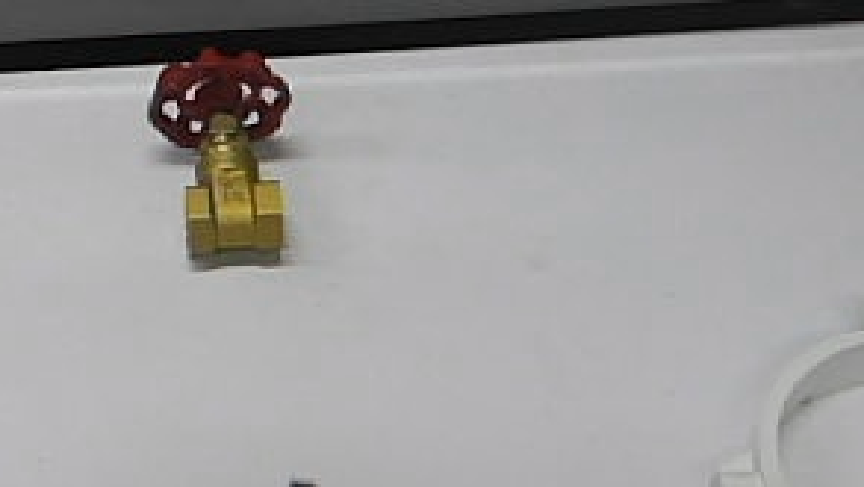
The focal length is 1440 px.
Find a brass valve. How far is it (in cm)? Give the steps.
Pixel: (219, 104)
Opposite edges: (214, 256), (223, 55)
Size in the image = √((223 − 214)² + (256 − 55)²) = 201 px
Actual size ≈ 7.4 cm
Depth = focal length × actual size ÷ size in the image = 1440 × 7.4 ÷ 201 = 53.0 cm
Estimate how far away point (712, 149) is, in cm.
55.4
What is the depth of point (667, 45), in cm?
60.4
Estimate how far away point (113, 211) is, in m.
0.53
